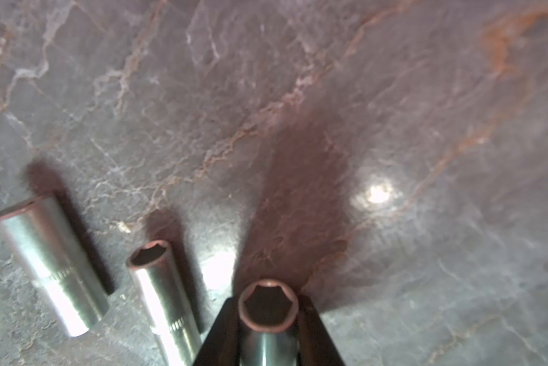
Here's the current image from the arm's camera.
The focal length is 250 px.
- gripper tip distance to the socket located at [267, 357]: 19 millimetres.
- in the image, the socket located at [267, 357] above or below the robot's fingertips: Below.
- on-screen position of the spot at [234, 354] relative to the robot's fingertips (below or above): Below.
